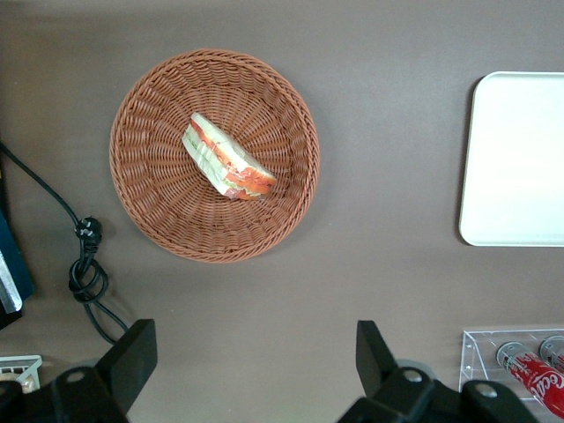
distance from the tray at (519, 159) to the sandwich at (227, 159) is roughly 0.45 m
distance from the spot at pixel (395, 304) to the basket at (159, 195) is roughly 0.42 m
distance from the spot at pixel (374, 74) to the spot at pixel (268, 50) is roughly 0.16 m
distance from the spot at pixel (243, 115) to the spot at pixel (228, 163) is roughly 0.12 m
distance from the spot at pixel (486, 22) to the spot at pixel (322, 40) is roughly 0.24 m
